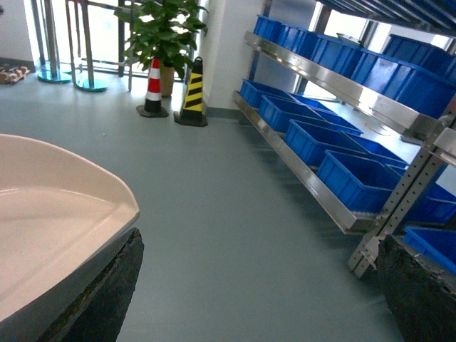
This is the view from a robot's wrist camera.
Projected onto the approach axis, the distance from the fingertips to the tray near 50,206 comes to 136 millimeters.
The left-right offset of the tray near 50,206 with respect to the end effector is 180 millimeters to the left.
